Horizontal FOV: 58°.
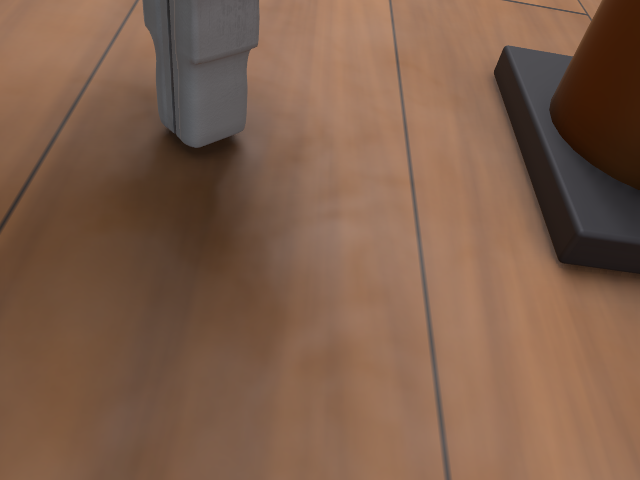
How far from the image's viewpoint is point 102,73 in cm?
21.8

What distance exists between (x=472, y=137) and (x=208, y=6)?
0.118m

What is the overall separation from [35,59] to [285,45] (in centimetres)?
10.1

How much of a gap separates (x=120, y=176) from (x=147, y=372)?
2.80 inches

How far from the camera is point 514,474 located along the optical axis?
13.3 centimetres

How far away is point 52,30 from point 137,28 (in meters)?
0.033

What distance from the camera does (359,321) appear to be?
0.514ft

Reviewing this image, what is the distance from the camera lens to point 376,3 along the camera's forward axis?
30.2cm

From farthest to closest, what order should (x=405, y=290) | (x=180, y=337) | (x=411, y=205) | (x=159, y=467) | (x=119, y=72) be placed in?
(x=119, y=72) > (x=411, y=205) > (x=405, y=290) > (x=180, y=337) > (x=159, y=467)

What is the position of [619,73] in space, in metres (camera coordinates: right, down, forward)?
(0.095, -0.053, 0.184)

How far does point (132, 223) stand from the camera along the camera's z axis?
168 millimetres

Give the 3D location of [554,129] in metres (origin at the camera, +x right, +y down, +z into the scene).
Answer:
(0.086, -0.041, 0.213)

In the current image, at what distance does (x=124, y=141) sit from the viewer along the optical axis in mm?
193

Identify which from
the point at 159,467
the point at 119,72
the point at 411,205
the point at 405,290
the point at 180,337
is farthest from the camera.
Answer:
the point at 119,72

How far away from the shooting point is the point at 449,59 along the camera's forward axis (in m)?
0.271

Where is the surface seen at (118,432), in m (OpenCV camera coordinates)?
(-0.044, 0.042, 0.125)

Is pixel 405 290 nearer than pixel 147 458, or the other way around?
pixel 147 458

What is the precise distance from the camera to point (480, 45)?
0.942ft

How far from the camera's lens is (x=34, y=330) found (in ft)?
0.456

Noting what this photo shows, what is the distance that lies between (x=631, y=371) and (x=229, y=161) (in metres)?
0.136

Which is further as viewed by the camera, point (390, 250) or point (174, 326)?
point (390, 250)

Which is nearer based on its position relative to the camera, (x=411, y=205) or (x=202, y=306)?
(x=202, y=306)

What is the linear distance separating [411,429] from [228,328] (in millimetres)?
51
